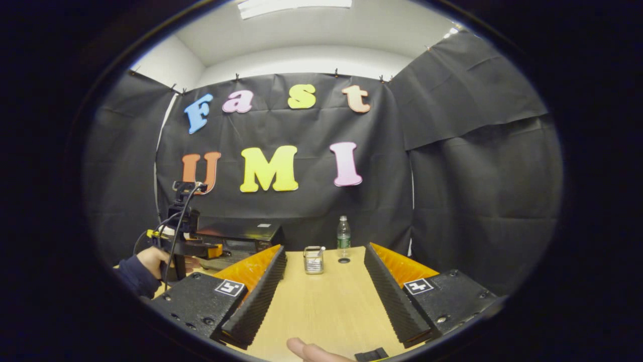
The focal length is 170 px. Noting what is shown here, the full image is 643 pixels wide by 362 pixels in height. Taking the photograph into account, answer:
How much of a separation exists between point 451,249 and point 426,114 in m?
0.876

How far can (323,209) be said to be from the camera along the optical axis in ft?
2.977

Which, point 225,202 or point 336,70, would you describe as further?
point 336,70

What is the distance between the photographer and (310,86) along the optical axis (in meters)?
1.007

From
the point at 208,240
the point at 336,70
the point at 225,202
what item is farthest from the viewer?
the point at 336,70

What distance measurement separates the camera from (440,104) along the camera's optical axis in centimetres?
61.8

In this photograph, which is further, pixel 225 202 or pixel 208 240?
pixel 225 202

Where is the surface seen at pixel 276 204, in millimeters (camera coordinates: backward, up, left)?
(-887, -130, 266)

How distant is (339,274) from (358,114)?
3.521ft

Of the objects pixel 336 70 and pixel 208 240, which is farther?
pixel 336 70

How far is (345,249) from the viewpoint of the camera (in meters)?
0.690

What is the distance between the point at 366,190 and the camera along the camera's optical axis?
0.943 m

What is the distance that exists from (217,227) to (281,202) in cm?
39.9

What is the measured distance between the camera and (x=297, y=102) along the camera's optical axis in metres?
0.980

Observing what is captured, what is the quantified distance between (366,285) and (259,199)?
739 millimetres

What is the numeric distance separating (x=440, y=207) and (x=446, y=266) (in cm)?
37.1

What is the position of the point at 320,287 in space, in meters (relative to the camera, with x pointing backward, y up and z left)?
(-0.438, -0.391, 0.007)

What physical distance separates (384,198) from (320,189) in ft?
1.290

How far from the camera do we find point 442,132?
2.130 ft

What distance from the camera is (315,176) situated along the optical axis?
93.0cm

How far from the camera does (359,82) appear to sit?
106.1cm

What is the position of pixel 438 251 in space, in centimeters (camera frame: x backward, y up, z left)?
(-63.9, -41.3, -63.2)

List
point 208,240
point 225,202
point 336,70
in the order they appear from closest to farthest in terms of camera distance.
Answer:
point 208,240 → point 225,202 → point 336,70
